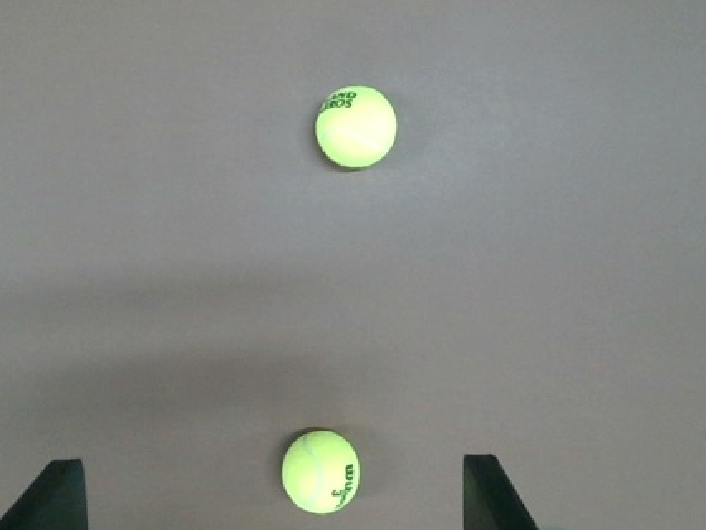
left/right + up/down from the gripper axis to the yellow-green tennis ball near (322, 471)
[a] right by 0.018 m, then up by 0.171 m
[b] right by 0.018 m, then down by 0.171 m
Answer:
b
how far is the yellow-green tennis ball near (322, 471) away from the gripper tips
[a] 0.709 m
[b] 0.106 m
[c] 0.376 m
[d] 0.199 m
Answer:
c
